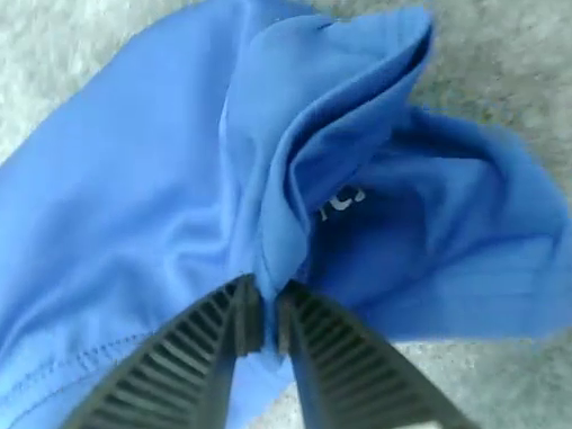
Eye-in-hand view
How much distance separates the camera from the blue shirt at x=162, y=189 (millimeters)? 187 mm.
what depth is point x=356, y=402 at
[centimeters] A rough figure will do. 9 cm.
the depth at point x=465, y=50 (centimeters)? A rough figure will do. 20 cm.
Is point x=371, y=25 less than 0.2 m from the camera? Yes.
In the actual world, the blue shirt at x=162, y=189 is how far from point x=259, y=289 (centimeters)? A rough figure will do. 7 cm.
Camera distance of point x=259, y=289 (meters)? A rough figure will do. 0.13 m.
